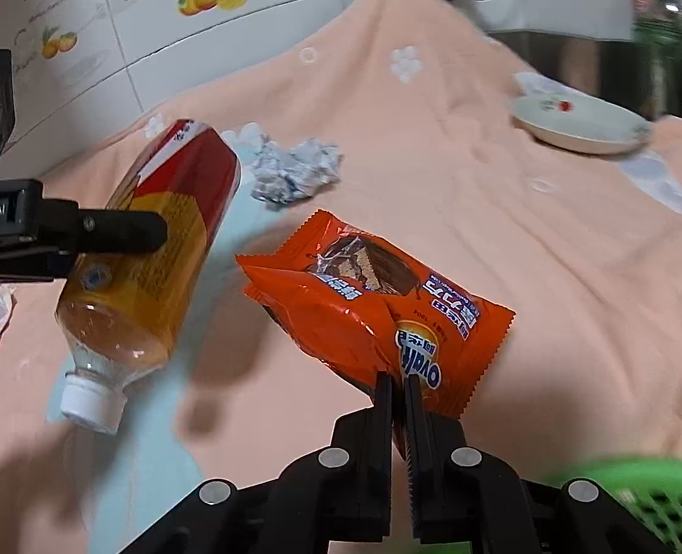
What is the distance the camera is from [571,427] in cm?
14.8

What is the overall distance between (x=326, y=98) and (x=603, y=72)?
0.41 metres

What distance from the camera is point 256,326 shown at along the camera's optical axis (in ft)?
0.87

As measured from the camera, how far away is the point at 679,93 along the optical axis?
1.071 ft

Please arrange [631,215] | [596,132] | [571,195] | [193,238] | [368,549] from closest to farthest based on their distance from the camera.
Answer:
1. [368,549]
2. [193,238]
3. [631,215]
4. [571,195]
5. [596,132]

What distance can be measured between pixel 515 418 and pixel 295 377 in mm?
126

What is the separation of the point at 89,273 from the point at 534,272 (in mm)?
248

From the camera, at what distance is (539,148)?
1.142 feet

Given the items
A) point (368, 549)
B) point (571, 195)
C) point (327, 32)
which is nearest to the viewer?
point (368, 549)

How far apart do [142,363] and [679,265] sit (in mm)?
317

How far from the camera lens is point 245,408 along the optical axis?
21.2cm

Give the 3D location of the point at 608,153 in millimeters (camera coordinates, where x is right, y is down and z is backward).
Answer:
(283, -139, -320)

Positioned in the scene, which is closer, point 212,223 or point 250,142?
point 212,223

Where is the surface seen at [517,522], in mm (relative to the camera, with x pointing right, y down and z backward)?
(28, 41, -48)

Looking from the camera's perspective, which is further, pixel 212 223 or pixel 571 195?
pixel 571 195

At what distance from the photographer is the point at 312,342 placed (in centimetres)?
12.8

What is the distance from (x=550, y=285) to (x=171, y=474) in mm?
259

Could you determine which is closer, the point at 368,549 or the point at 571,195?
the point at 368,549

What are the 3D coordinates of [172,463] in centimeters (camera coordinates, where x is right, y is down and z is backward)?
(-10.5, 10.9, -19.4)

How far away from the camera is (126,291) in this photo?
0.14 metres

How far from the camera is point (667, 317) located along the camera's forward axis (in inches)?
5.91

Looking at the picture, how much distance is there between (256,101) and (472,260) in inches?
15.21

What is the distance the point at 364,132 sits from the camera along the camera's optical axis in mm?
453
